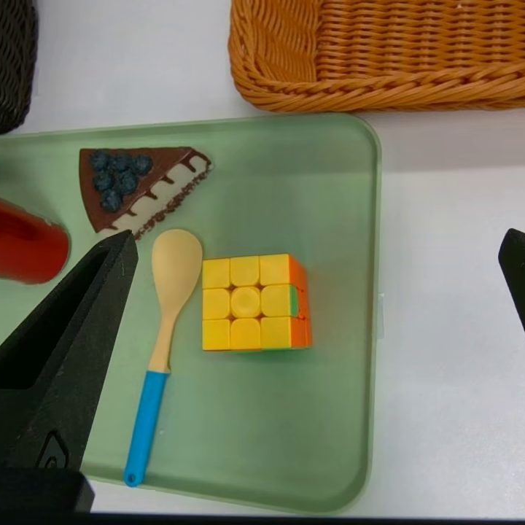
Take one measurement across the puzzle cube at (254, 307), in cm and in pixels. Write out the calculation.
Physical size ≈ 5.5 cm
Edge pixels: (252, 256), (257, 350)
Apparent size = √((257 - 252)² + (350 - 256)²) = 94 px
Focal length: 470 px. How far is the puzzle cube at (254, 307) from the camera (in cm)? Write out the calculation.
Depth = focal length · physical size / apparent size = 470 · 5.5 / 94 = 27.5 cm
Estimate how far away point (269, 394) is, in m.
0.321
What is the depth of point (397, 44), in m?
0.334
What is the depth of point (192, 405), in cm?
33.4
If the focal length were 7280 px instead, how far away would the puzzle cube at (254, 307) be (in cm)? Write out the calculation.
Depth = focal length · physical size / apparent size = 7280 · 5.5 / 94 = 426.0 cm
